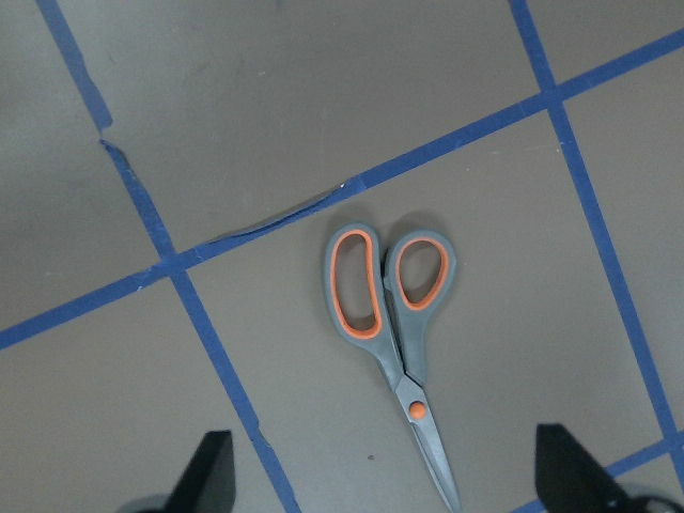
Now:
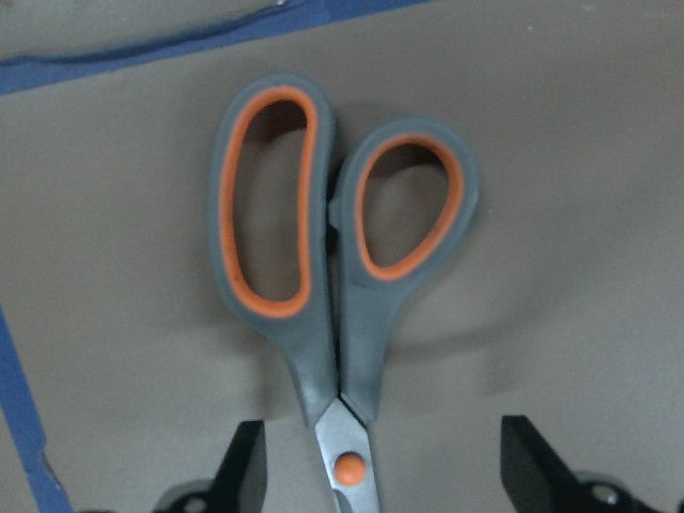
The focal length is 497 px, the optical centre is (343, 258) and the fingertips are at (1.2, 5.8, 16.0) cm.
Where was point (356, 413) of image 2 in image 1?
[415, 381]
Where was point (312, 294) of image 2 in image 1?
[383, 324]
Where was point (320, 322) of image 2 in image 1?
[389, 337]
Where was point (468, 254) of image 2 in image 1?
[458, 288]
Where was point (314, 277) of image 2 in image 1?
[382, 315]
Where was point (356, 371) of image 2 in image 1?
[411, 359]
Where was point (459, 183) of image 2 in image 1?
[445, 257]
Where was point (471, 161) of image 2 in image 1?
[450, 246]
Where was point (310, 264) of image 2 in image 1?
[379, 309]
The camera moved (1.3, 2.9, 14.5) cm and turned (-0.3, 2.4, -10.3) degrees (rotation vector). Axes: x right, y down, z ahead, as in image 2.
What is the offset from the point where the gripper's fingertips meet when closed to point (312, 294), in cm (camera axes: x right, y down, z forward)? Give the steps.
In image 1: (383, 324)
Lens distortion: small
Without the rotation = (383, 324) rotated by (0.3, -2.4, 10.3) degrees = (350, 325)
Shift in x = 350 - 312 = 38 px
Pixels from centre = 350 - 343 = 7 px
Depth = (focal length * move right - pixels from centre * move ahead) / shift = (497 * 1.3 - 7 * 14.5) / 38 = (646.1 - 101.5) / 38 = 544.6 / 38 = 14.3 cm
Right of the camera = (x - centre x) * depth / focal length = (312 - 343) * 14.3 / 497 = -0.9 cm
Down from the camera = (y - centre y) * depth / focal length = (294 - 258) * 14.3 / 497 = 1.0 cm
Offset = (right, down, depth) - fingertips = (-0.9, 1.0, 14.3) - (1.2, 5.8, 16.0) = (-2.1, -4.8, -1.7) cm
Between the fingers? no
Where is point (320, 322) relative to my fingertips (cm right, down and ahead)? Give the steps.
In image 1: (389, 337)
Lens distortion: small
Without the rotation = (389, 337) rotated by (0.3, -2.4, 10.3) degrees = (354, 339)
Shift in x = 354 - 320 = 34 px
Pixels from centre = 354 - 343 = 11 px
Depth = (focal length * move right - pixels from centre * move ahead) / shift = (497 * 1.3 - 11 * 14.5) / 34 = (646.1 - 159.5) / 34 = 486.6 / 34 = 14.3 cm
Right of the camera = (x - centre x) * depth / focal length = (320 - 343) * 14.3 / 497 = -0.7 cm
Down from the camera = (y - centre y) * depth / focal length = (322 - 258) * 14.3 / 497 = 1.8 cm
Offset = (right, down, depth) - fingertips = (-0.7, 1.8, 14.3) - (1.2, 5.8, 16.0) = (-1.9, -4.0, -1.7) cm
Between the fingers? no
